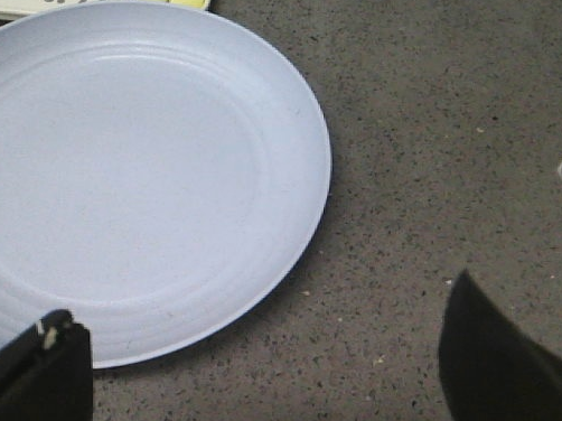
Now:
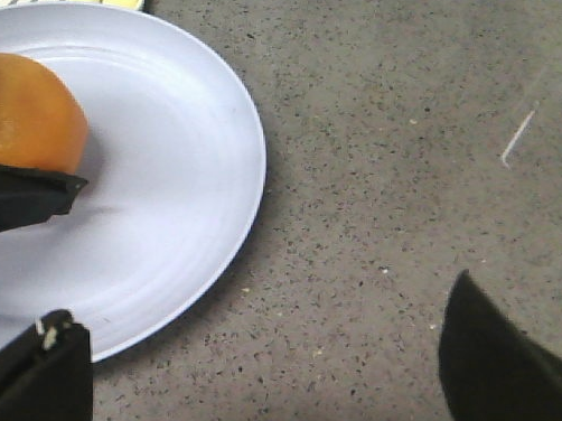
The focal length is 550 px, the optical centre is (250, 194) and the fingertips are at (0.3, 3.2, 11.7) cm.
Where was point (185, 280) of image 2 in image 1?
[247, 280]
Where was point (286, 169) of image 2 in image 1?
[347, 173]
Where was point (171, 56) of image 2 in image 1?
[236, 56]
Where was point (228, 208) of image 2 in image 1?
[290, 210]
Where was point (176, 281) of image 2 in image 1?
[238, 281]
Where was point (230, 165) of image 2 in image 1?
[293, 166]
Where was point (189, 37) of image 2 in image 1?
[254, 37]
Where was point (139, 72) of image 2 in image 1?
[204, 71]
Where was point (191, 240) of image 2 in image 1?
[253, 240]
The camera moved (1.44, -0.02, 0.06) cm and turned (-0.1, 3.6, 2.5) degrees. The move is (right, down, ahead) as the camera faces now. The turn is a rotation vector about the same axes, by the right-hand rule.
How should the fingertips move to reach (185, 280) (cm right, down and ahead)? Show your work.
In image 1: (247, 280)
Lens distortion: small
Corrected for the turn = (247, 280) rotated by (0.1, -3.6, -2.5) degrees = (216, 280)
Shift in x = 216 - 185 = 31 px
Pixels from centre = 216 - 250 = -34 px
Depth = (focal length * move right - pixels from centre * move ahead) / shift = (550 * 1.44 - (-34) * 0.06) / 31 = (792 - (-2.04)) / 31 = 794.04 / 31 = 25.6 cm
Right of the camera = (x - centre x) * depth / focal length = (185 - 250) * 25.6 / 550 = -3.0 cm
Down from the camera = (y - centre y) * depth / focal length = (280 - 194) * 25.6 / 550 = 4.0 cm
Offset = (right, down, depth) - fingertips = (-3.0, 4.0, 25.6) - (0.3, 3.2, 11.7) = (-3.3, 0.8, 13.9) cm
Between the fingers? no
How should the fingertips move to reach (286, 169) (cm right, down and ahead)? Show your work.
In image 1: (347, 173)
Lens distortion: small
Corrected for the turn = (347, 173) rotated by (0.1, -3.6, -2.5) degrees = (311, 169)
Shift in x = 311 - 286 = 25 px
Pixels from centre = 311 - 250 = 61 px
Depth = (focal length * move right - pixels from centre * move ahead) / shift = (550 * 1.44 - 61 * 0.06) / 25 = (792 - 3.66) / 25 = 788.34 / 25 = 31.5 cm
Right of the camera = (x - centre x) * depth / focal length = (286 - 250) * 31.5 / 550 = 2.1 cm
Down from the camera = (y - centre y) * depth / focal length = (169 - 194) * 31.5 / 550 = -1.4 cm
Offset = (right, down, depth) - fingertips = (2.1, -1.4, 31.5) - (0.3, 3.2, 11.7) = (1.8, -4.6, 19.8) cm
Between the fingers? no
